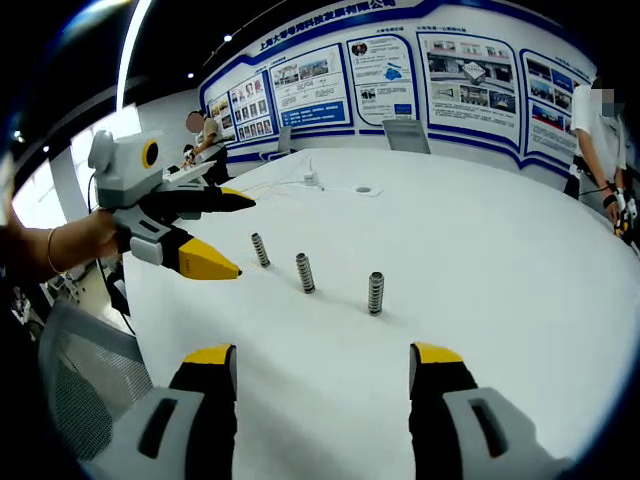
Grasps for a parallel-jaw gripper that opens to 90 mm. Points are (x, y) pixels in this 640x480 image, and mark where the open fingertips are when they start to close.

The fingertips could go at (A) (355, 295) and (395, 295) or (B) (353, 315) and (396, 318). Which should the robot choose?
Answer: A

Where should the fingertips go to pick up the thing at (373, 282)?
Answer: [[367, 287], [385, 306]]

